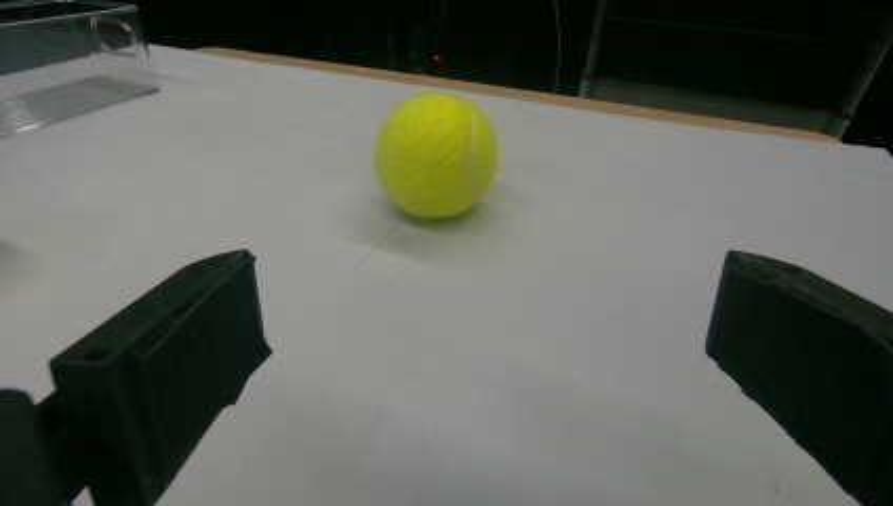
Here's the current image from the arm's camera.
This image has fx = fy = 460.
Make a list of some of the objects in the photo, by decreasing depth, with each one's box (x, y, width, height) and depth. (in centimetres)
- clear plastic container: [0, 0, 158, 137], 34.9 cm
- yellow tennis ball: [373, 93, 124, 126], 22.0 cm

